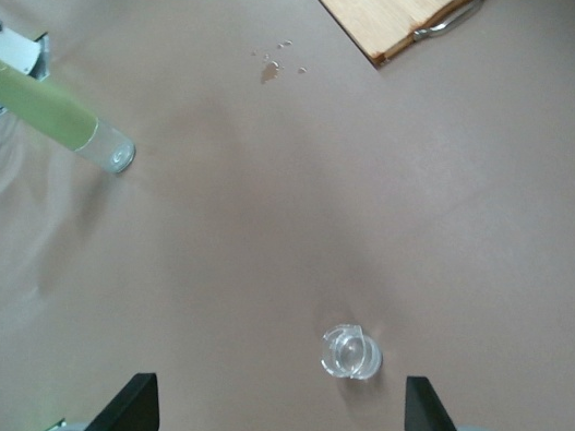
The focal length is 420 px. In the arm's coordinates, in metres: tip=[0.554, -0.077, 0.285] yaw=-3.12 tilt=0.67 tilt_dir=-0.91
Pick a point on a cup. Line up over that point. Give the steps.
Cup: pixel (350, 355)
Where the gripper would land: (430, 400)
Error right in the image ≈ -0.065 m
Error up in the image ≈ 0.042 m
Image right, in the arm's axes = (cos(yaw), sin(yaw)) = (cos(-3.12), sin(-3.12)) = (-1.000, -0.022)
Image up, in the arm's axes = (-sin(yaw), cos(yaw)) = (0.022, -1.000)
Move = error right × image right + error up × image up = -0.065 × (-1.000, -0.022) + 0.042 × (0.022, -1.000) = (0.066, -0.041) m
Goal = tip + move = (0.554, -0.077) + (0.066, -0.041) = (0.620, -0.118) m
Length of the move = √(0.066² + (-0.041)²) = 0.078 m
Lined up to begin with (within 0.02 m)? 0.078 ≥ 0.02, so no
